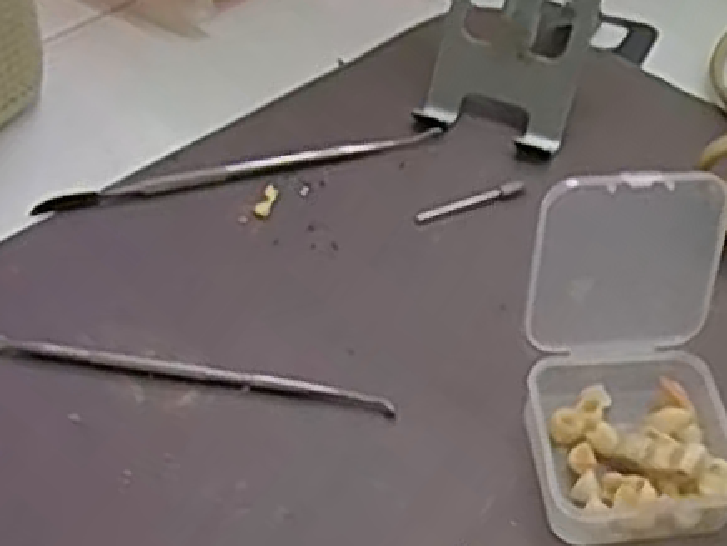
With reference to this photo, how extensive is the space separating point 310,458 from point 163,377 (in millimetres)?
56

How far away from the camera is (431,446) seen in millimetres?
332

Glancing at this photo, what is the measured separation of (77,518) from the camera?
0.321 metres

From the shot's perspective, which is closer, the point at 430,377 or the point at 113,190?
the point at 430,377

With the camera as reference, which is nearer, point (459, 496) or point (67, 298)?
point (459, 496)

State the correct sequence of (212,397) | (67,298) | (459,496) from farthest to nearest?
(67,298)
(212,397)
(459,496)

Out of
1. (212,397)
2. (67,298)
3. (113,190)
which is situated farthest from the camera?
(113,190)

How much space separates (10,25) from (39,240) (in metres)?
0.089

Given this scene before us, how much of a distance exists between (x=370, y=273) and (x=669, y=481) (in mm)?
132

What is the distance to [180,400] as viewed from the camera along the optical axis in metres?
0.348

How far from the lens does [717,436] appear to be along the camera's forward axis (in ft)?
1.048

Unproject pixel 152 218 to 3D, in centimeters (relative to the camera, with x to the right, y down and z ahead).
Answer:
(-7.8, -2.0, 41.7)

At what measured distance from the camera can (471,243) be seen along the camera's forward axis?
15.81 inches

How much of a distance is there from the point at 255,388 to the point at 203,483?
3.7cm

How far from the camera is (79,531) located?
1.042ft

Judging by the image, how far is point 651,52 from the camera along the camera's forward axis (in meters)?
0.501

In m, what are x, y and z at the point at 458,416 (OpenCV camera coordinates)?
(0.029, 0.044, 0.342)

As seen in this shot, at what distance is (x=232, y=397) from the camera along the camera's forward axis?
1.146 ft

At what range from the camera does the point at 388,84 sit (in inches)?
19.62

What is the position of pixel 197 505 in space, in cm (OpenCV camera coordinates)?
(-4.8, 6.7, 32.2)

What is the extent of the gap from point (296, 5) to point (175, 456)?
274mm

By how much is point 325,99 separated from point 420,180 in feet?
0.261

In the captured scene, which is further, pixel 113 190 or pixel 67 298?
pixel 113 190
